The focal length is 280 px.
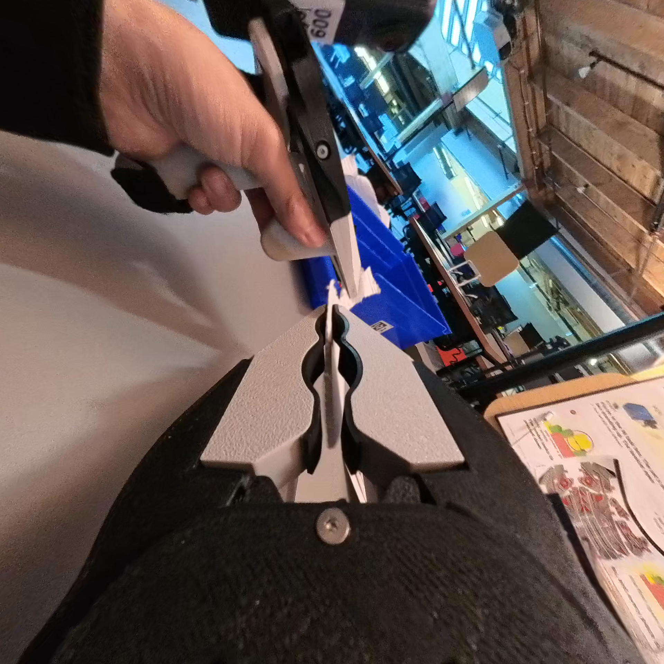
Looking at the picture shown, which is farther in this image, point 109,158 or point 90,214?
point 109,158

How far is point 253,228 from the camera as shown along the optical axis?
1.178 ft

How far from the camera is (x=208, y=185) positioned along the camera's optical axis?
155mm

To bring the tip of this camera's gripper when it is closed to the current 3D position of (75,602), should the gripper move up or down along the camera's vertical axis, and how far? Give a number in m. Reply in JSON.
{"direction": "down", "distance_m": 0.057}

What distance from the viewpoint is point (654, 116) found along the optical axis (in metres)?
3.370

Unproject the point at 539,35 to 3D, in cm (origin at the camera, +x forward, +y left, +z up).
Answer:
(422.6, -314.5, 450.4)

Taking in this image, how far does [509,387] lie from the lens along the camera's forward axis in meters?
0.783

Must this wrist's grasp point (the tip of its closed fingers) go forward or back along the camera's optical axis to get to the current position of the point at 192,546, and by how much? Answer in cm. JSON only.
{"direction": "back", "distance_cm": 10.6}

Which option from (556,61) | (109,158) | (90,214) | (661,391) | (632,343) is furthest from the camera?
(556,61)

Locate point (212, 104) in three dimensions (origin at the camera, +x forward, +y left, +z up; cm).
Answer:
(11.9, 5.1, 9.7)

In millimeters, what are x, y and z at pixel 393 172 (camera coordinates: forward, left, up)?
(3871, -853, 2223)

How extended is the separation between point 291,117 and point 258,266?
8.02 inches

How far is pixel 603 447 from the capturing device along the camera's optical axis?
37.4 cm

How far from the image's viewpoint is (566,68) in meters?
4.181

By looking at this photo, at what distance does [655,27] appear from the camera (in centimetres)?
273.3

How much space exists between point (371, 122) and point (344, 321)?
518.5cm

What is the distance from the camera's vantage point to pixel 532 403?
1.380 feet

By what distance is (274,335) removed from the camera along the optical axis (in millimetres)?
288

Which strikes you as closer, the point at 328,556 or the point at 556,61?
the point at 328,556

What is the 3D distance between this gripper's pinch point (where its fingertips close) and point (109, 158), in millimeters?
251

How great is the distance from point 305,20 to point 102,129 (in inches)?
4.77

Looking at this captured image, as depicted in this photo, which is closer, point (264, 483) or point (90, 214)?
point (264, 483)

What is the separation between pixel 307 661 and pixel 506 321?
9.061ft

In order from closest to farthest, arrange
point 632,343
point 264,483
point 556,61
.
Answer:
1. point 264,483
2. point 632,343
3. point 556,61

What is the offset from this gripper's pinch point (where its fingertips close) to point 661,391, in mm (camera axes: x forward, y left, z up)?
(239, -462, -98)

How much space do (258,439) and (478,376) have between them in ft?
5.600
